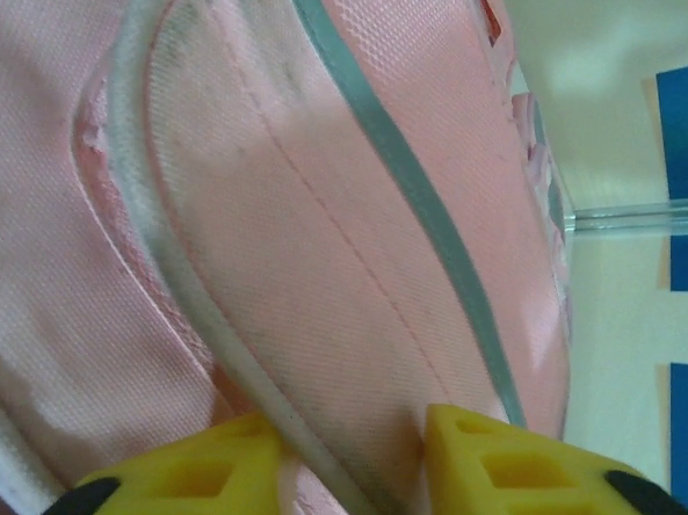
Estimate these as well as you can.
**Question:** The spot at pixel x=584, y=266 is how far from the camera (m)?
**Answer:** Looks like 0.75 meters.

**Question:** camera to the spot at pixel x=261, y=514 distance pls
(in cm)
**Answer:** Estimated at 6 centimeters.

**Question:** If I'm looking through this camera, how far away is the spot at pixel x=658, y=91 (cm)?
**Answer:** That's 53 centimeters.

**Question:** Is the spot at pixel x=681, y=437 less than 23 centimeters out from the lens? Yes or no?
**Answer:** no

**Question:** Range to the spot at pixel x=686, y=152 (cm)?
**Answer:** 60 centimeters, roughly.

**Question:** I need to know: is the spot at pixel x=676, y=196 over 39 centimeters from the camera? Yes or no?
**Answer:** yes

